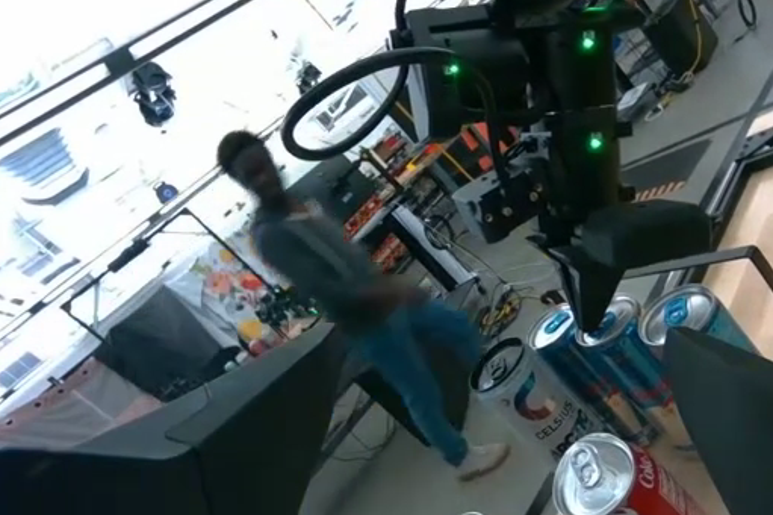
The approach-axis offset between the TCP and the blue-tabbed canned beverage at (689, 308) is 183 mm.
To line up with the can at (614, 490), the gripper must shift right.
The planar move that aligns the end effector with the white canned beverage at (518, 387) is 31 mm right and 152 mm down.
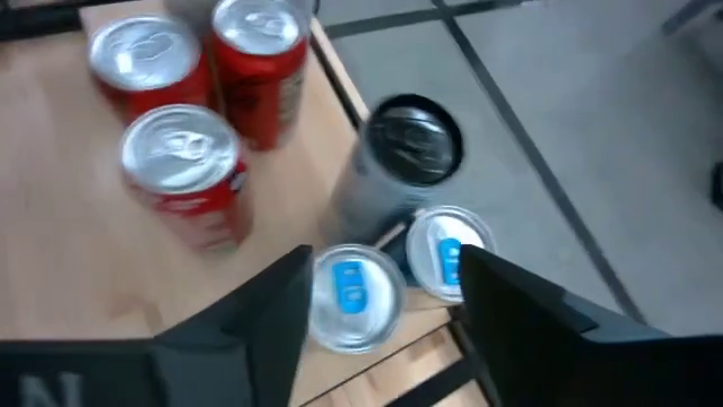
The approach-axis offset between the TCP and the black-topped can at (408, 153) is 88 mm.
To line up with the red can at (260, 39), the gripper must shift left.
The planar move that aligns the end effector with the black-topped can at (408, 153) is 15 mm right and 12 mm up.
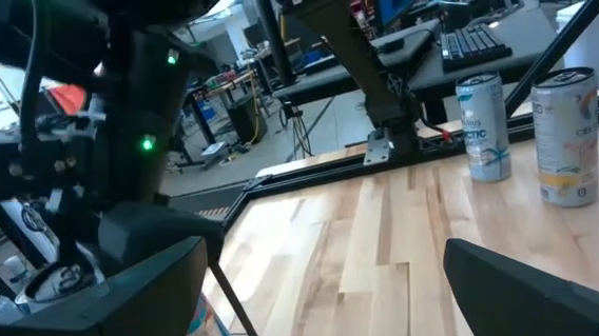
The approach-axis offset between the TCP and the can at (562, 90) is 279 mm.
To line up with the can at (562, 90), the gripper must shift right.
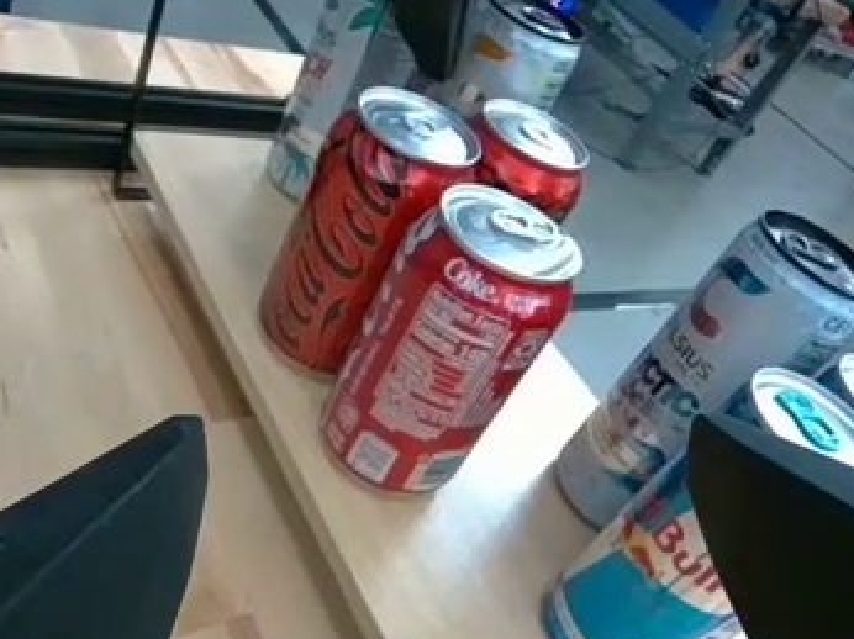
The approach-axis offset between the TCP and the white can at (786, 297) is 181 mm.
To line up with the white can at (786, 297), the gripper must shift right.
